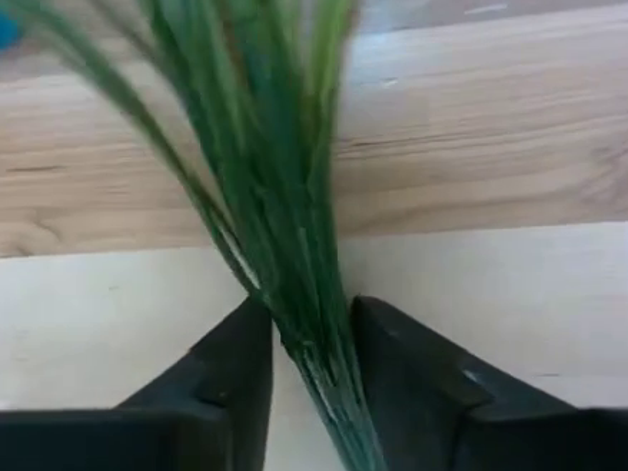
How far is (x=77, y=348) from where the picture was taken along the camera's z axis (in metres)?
0.116

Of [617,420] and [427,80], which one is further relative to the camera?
[427,80]

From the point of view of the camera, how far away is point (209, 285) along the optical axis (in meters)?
0.108

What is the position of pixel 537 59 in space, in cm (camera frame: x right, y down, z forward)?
(4.5, -3.6, 9.8)

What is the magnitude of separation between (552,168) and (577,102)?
1.4 cm

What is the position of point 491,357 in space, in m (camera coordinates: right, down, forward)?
(0.040, 0.028, 0.110)

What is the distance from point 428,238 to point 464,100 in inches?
1.18

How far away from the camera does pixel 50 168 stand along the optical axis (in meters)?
0.106

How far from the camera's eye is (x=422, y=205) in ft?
0.341

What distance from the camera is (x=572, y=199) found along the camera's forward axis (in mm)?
103

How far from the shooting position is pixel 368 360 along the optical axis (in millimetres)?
96

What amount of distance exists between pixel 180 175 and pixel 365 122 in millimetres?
43

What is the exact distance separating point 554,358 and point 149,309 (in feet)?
0.312

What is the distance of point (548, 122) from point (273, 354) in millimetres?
78

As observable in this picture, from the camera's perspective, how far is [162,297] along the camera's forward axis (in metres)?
0.110

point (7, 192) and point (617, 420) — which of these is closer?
point (617, 420)

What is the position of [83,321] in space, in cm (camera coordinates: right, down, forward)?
(-5.9, 2.2, 11.4)

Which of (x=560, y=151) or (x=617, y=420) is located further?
(x=560, y=151)

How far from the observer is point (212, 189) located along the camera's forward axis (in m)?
0.104

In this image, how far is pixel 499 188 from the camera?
10.3cm

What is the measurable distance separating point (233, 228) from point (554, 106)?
0.235 feet
